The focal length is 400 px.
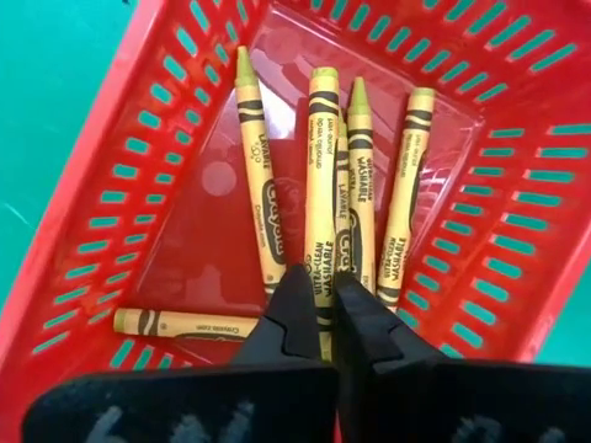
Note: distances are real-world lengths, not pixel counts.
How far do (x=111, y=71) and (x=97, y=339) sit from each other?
3.34 inches

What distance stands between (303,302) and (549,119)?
92 millimetres

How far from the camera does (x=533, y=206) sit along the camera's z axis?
112 mm

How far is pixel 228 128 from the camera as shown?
0.139m

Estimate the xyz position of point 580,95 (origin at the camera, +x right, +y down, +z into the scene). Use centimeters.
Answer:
(7.6, -3.4, 11.0)

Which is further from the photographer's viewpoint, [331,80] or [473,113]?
[473,113]

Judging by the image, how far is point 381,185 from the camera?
0.471 ft

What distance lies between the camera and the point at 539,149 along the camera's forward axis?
0.390ft

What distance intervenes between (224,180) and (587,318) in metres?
0.155

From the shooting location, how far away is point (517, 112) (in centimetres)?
13.1

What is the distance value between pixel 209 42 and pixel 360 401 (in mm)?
96

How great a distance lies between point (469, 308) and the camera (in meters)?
0.117

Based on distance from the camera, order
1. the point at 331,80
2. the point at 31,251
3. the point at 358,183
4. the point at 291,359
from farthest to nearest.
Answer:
1. the point at 358,183
2. the point at 331,80
3. the point at 31,251
4. the point at 291,359

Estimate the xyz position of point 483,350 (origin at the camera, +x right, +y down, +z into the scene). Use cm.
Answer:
(4.9, 3.4, 10.7)

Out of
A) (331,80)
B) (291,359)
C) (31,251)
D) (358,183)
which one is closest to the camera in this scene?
(291,359)

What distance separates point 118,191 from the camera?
0.332 feet

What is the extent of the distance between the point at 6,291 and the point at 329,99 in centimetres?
13.0

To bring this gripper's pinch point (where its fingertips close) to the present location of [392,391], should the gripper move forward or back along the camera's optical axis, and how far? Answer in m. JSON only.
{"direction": "back", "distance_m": 0.052}

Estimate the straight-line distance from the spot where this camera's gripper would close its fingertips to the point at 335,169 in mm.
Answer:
34

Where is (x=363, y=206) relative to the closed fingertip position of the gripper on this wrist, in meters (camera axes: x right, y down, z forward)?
(0.016, -0.024, 0.025)

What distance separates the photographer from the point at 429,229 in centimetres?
14.7

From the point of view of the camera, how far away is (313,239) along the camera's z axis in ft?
0.358

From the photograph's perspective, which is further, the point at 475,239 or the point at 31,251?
the point at 475,239

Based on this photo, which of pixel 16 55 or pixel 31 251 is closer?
pixel 31 251

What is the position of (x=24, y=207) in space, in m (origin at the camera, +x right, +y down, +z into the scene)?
(-0.095, -0.005, 0.136)

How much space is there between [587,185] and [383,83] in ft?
0.230

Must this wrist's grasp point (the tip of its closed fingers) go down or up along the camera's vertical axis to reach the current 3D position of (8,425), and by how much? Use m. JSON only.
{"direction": "down", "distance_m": 0.028}
